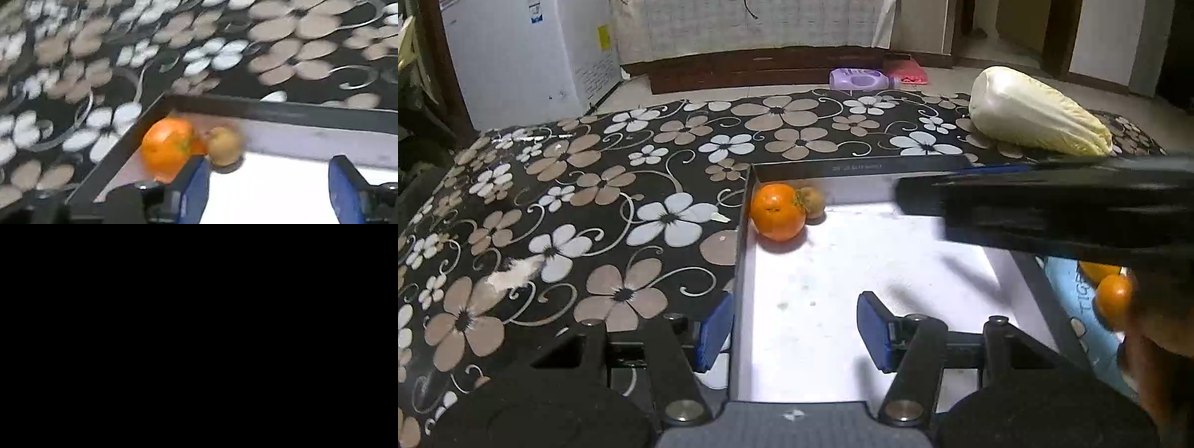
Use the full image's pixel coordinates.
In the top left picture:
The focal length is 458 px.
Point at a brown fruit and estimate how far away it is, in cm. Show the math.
Location: (225, 143)
Opposite edges: (223, 126), (227, 166)
Size in pixels = sqrt((227 - 223)**2 + (166 - 126)**2) = 40 px
Real size ~ 2.5 cm
Distance = focal length * real size / size in pixels = 458 * 2.5 / 40 = 28.6 cm
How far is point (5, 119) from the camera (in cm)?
38.6
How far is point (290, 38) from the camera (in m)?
0.415
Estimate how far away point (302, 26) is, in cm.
42.7
